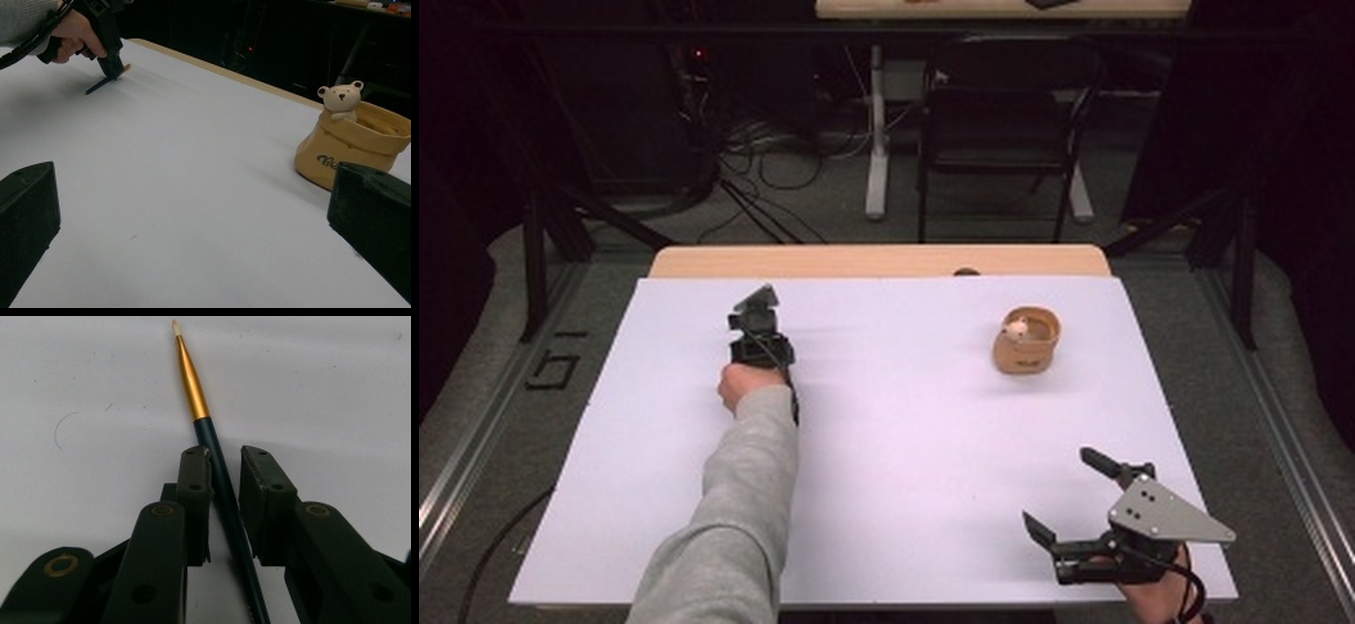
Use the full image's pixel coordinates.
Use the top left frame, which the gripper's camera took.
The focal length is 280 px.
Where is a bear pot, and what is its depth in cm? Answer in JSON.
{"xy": [357, 145], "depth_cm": 24.8}
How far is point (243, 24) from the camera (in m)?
2.03
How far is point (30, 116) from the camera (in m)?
0.35
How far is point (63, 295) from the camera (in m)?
0.18
